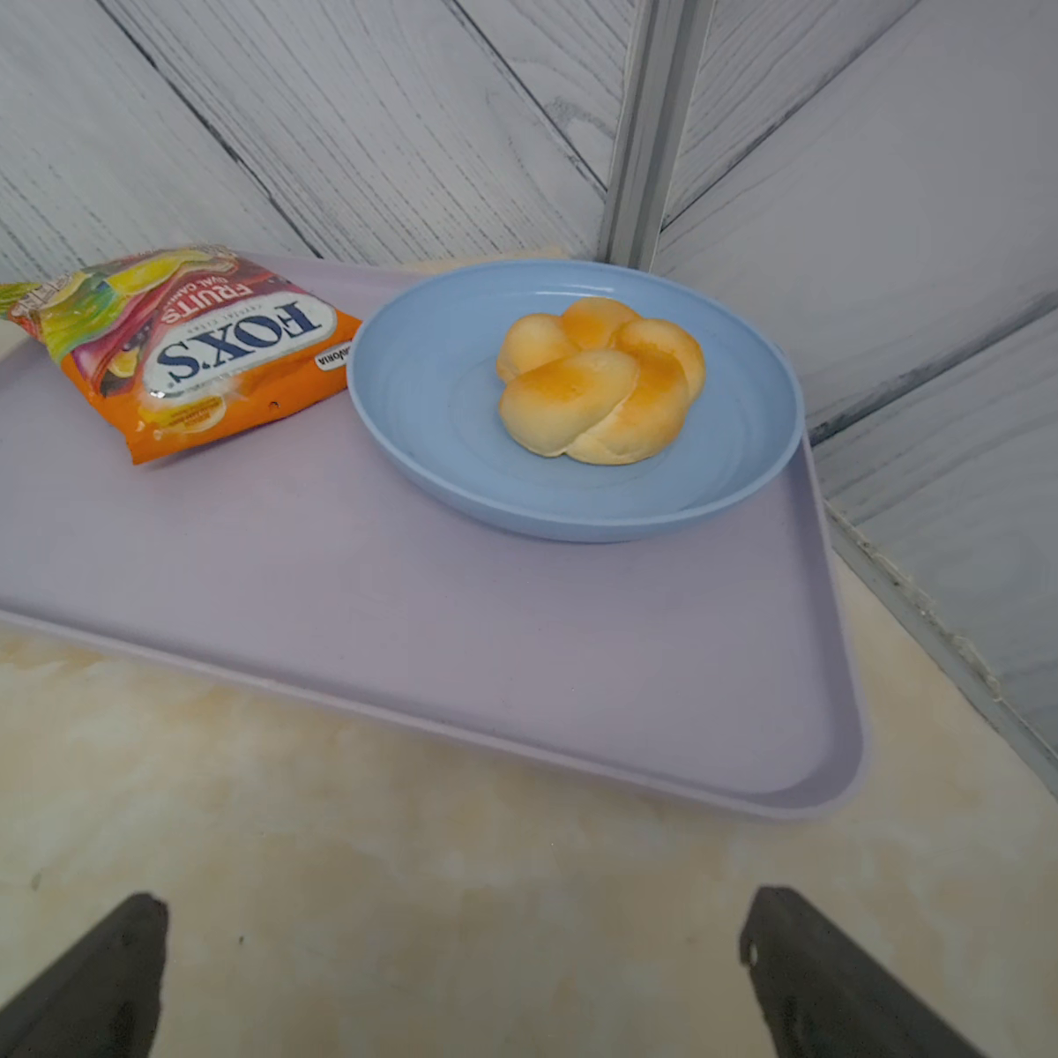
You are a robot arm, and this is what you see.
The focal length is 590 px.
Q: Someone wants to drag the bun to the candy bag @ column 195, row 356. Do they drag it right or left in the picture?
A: Left
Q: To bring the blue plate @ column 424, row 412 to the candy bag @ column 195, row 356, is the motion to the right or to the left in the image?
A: Left
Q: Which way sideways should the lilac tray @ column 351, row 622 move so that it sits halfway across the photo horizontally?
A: Right
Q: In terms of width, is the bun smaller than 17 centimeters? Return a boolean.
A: True
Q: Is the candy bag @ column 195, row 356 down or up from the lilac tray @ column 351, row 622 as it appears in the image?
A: Up
